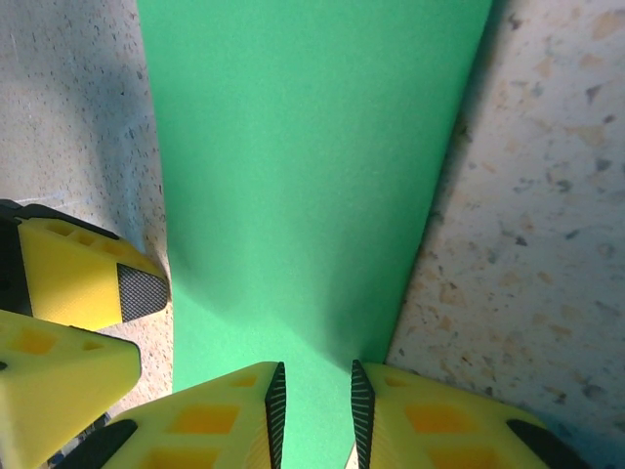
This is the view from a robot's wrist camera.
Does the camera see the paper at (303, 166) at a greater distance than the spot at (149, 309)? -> no
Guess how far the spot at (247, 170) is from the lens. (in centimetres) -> 10.5 cm
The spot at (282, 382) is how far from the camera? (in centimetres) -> 9.4 cm
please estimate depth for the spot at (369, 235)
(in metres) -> 0.082 m
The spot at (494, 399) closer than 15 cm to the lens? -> yes
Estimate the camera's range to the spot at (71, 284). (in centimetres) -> 15.8 cm
